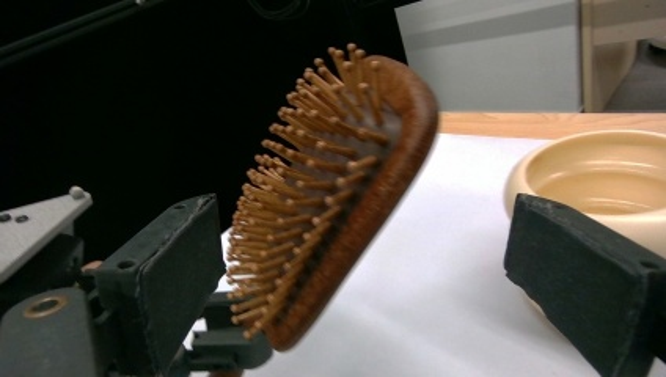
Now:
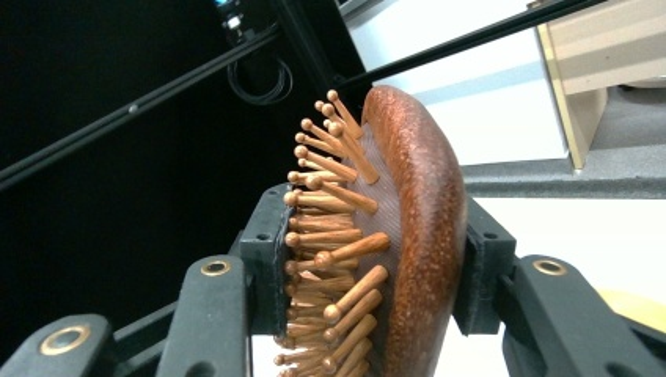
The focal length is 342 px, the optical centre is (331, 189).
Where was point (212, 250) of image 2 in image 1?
[213, 164]
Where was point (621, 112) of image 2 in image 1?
[645, 75]
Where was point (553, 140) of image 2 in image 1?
[569, 96]
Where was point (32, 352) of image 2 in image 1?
on the gripper
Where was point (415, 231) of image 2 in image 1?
moved
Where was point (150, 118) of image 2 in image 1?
[157, 15]
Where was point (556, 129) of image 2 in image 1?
[575, 82]
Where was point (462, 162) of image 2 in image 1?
hidden
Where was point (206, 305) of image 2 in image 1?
on the gripper
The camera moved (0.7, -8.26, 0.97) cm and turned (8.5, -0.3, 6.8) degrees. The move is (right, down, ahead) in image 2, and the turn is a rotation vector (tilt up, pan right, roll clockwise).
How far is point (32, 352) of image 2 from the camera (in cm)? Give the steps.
Same point in image 1: it moves with the camera, so can't triangulate
Estimated depth ~ 5.5 cm
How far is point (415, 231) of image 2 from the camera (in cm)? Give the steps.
Same point in image 1: it moved, so can't triangulate
Estimated depth ~ 6.9 cm
